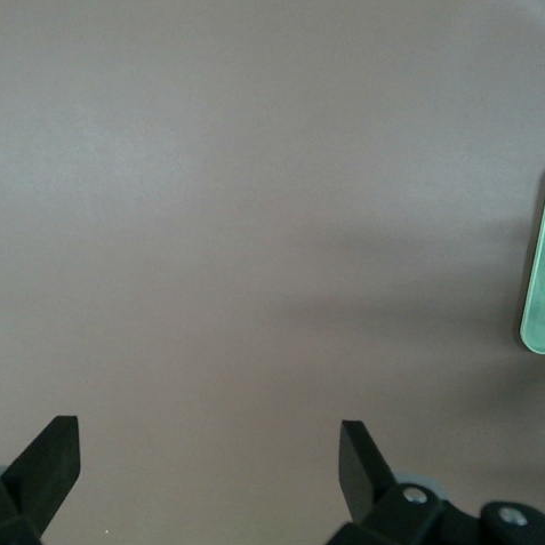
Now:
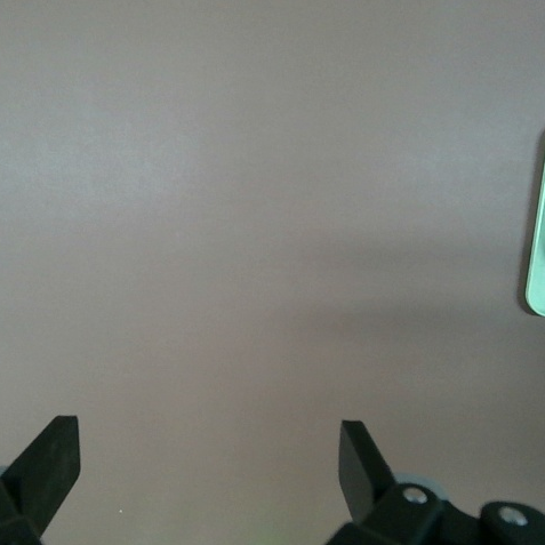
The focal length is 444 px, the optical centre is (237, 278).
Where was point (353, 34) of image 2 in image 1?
[361, 64]
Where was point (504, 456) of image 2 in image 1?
[491, 488]
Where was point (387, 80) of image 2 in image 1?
[394, 112]
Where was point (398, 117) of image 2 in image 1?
[402, 149]
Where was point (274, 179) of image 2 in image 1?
[276, 206]
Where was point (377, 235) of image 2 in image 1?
[376, 266]
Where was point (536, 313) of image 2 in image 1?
[529, 349]
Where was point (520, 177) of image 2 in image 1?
[520, 215]
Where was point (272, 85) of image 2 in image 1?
[277, 111]
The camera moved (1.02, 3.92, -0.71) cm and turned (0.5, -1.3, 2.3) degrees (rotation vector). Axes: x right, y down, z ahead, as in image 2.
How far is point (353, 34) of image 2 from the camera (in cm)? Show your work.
Same point in image 1: (361, 64)
Lens distortion: small
Corrected for the turn = (361, 64) rotated by (-0.5, 1.3, -2.3) degrees = (363, 62)
Parallax in y = 62 - 34 = 28 px
Pixels from centre = 62 - 278 = -216 px
Depth = (focal length × move down - pixels from centre × move ahead) / parallax = (444 × 3.92 - (-216) × (-0.71)) / 28 = (1740.48 - 153.36) / 28 = 1587.12 / 28 = 56.7 cm
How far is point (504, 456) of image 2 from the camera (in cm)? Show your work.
Same point in image 1: (491, 488)
Lens distortion: small
Corrected for the turn = (491, 488) rotated by (-0.5, 1.3, -2.3) degrees = (514, 485)
Parallax in y = 485 - 456 = 29 px
Pixels from centre = 485 - 278 = 207 px
Depth = (focal length × move down - pixels from centre × move ahead) / parallax = (444 × 3.92 - 207 × (-0.71)) / 29 = (1740.48 - (-146.97)) / 29 = 1887.45 / 29 = 65.1 cm
